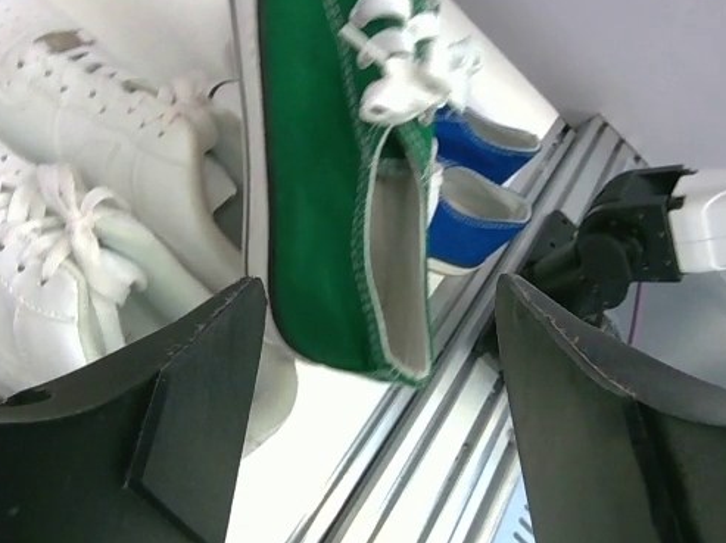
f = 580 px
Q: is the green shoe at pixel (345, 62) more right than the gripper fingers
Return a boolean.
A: false
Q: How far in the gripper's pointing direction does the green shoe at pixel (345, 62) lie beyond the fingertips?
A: 3.5 inches
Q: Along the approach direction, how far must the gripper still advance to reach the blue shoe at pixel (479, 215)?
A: 8.3 inches
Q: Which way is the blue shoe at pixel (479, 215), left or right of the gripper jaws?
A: right
